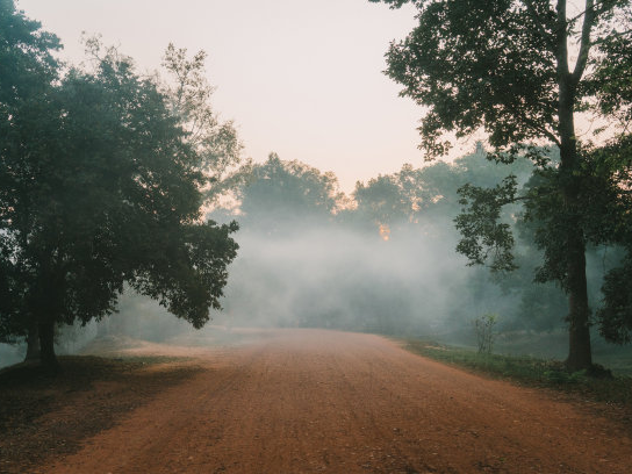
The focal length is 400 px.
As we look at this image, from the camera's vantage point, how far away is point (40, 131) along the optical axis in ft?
39.3

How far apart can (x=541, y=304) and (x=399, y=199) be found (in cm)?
3768

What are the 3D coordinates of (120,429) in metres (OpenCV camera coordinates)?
(-3.59, 3.53, 7.40)

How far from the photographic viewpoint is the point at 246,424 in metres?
7.17

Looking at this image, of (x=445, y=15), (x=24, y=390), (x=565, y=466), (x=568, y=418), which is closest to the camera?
(x=565, y=466)

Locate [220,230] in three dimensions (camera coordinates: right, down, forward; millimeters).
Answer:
(-3631, -241, 15251)

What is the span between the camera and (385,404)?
8.17 meters

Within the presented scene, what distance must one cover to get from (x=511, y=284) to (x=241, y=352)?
26.5 metres

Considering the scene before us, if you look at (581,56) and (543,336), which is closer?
(581,56)

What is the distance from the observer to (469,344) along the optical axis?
35103 millimetres

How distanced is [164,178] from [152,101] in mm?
2966

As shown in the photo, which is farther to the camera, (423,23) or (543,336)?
(543,336)

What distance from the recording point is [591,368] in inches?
488

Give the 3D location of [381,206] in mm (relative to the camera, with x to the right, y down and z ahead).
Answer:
(11059, -5184, 67594)

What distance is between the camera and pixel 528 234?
106 ft

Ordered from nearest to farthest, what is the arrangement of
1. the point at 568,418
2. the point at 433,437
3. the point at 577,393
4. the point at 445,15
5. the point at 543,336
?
the point at 433,437 < the point at 568,418 < the point at 577,393 < the point at 445,15 < the point at 543,336

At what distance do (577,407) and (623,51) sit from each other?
396 inches

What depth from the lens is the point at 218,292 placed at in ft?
50.9

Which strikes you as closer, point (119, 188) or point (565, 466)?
point (565, 466)

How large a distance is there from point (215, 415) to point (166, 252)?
781 cm

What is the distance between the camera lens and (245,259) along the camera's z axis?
52.0m

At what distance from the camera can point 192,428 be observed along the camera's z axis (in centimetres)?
714

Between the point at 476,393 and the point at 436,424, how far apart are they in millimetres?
2989
